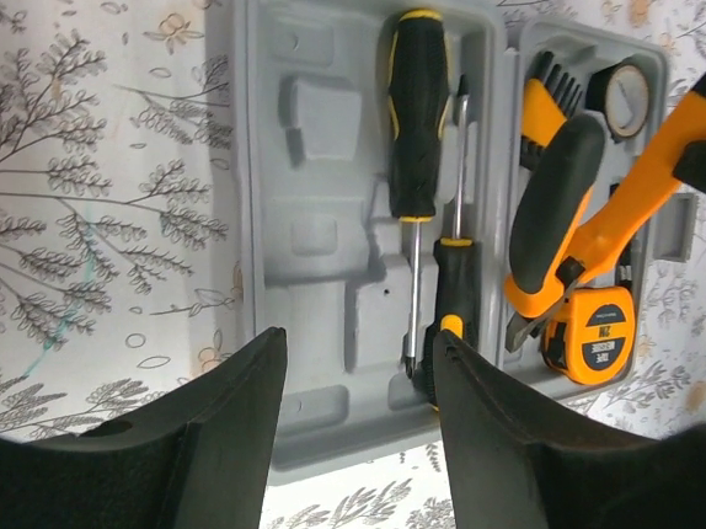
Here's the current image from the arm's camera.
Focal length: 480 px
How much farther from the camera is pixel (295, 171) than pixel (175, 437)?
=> Estimated 13.1 centimeters.
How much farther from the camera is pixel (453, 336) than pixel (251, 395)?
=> Estimated 2.9 centimeters.
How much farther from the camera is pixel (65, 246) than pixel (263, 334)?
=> Estimated 2.9 centimeters.
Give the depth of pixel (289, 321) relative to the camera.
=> Roughly 20.8 centimeters from the viewpoint.
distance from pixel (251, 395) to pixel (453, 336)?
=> It's about 6.0 centimeters.
